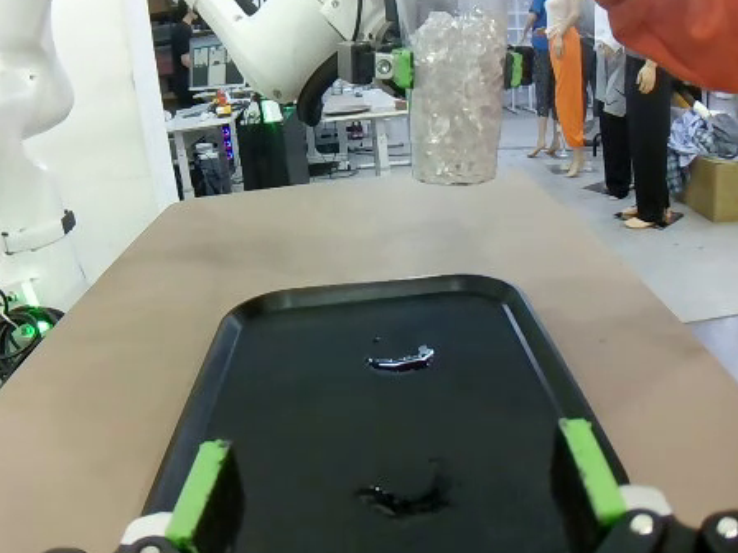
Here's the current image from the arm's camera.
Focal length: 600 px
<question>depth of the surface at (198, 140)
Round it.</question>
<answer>140in from the camera.</answer>
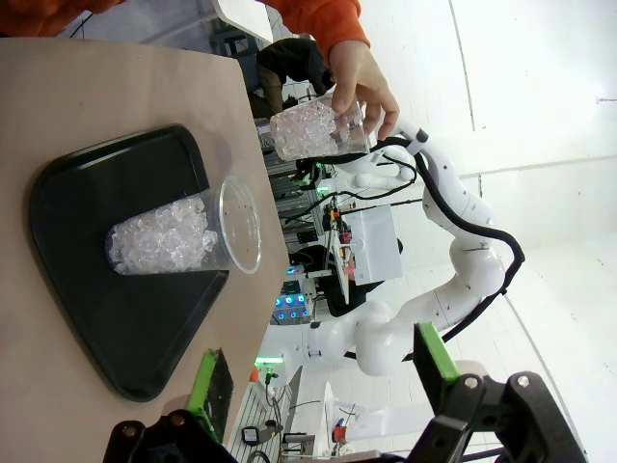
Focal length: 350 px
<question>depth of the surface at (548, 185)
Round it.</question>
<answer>146in from the camera.</answer>
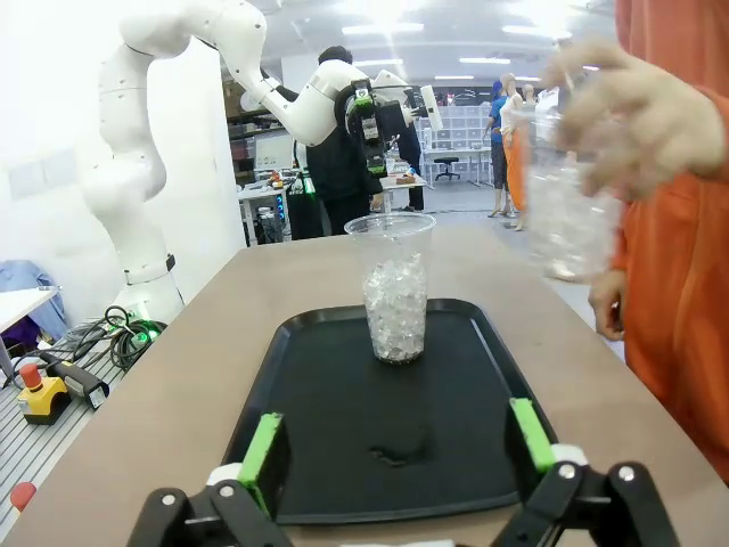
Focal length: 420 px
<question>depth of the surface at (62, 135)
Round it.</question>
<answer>66in from the camera.</answer>
